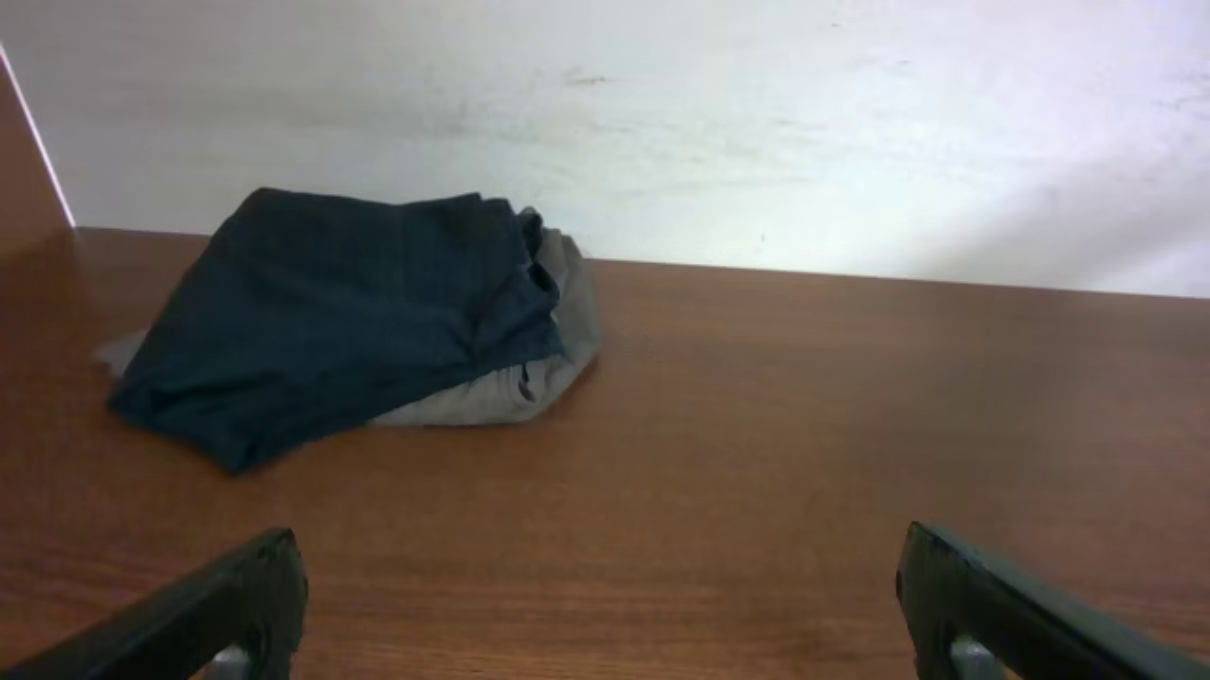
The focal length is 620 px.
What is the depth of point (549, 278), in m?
0.409
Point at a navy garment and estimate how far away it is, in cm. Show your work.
Pixel: (354, 303)
Opposite edges: (123, 377), (540, 222)
Apparent span = √((540 − 123)² + (377 − 222)²) = 445 px
True span ≈ 30.6 cm
Depth = focal length × true span ÷ apparent span = 620 × 30.6 ÷ 445 = 42.6 cm
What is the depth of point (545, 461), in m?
0.365
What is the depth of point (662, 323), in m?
0.519
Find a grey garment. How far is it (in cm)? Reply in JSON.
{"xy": [511, 395], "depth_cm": 36.9}
